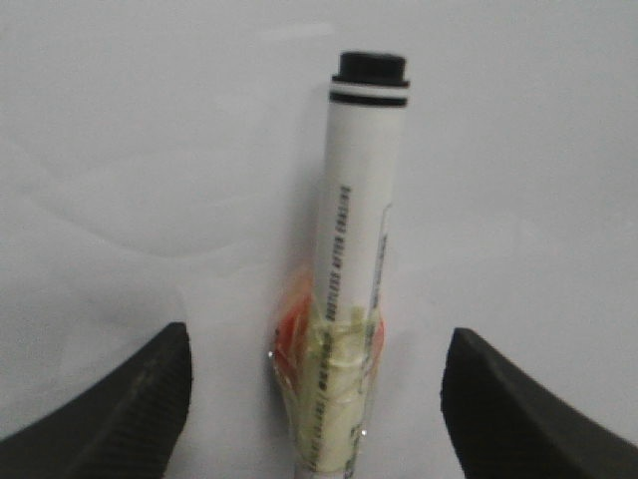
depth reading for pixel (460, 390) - 4.1 inches
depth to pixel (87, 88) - 3.7 inches
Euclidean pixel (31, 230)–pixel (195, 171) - 1.3 inches
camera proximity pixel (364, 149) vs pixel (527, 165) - Pixel (364, 149)
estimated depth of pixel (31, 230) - 3.9 inches
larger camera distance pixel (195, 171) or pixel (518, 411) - Pixel (195, 171)
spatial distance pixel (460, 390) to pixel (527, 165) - 2.5 inches
